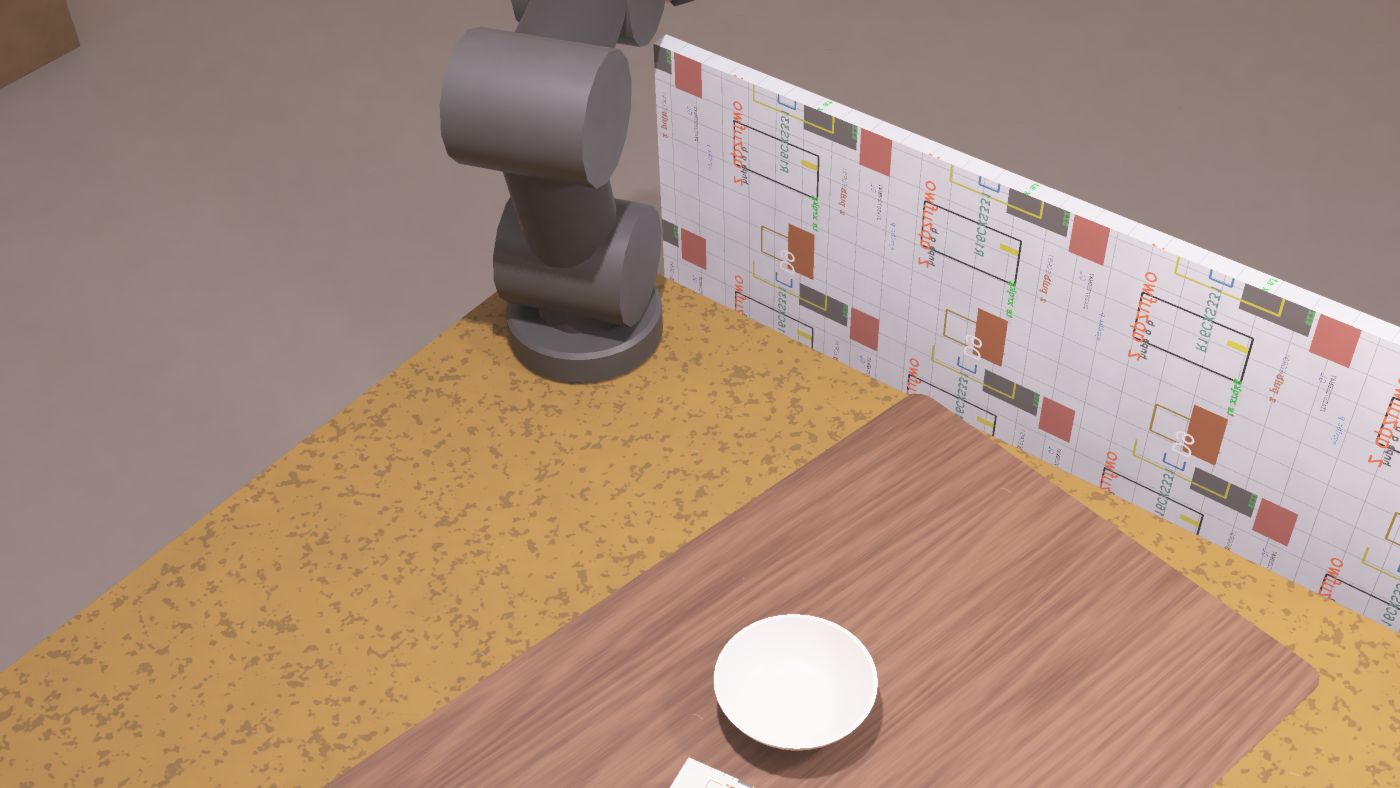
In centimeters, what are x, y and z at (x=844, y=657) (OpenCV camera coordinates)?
(10.5, 19.1, 118.9)

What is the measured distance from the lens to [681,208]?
169.7 cm

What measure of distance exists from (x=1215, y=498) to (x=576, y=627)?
60.1cm

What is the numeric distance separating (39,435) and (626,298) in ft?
4.99

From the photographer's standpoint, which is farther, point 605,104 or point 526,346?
point 526,346

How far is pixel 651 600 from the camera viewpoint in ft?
4.11

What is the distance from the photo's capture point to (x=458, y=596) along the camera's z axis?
126.1 cm

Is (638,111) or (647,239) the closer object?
(647,239)

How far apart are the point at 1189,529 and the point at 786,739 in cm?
53.4

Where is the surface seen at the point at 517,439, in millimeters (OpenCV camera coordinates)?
(-154, 38, 1382)

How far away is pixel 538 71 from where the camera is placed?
120.4 centimetres

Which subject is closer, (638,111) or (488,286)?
(488,286)

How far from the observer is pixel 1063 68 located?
3221 mm

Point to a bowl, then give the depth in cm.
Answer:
(795, 682), 119.1 cm

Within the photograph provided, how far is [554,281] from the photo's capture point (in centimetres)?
137.3

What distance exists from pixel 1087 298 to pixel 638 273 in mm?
389

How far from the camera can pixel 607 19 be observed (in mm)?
1358

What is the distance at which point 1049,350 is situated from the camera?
1483 mm
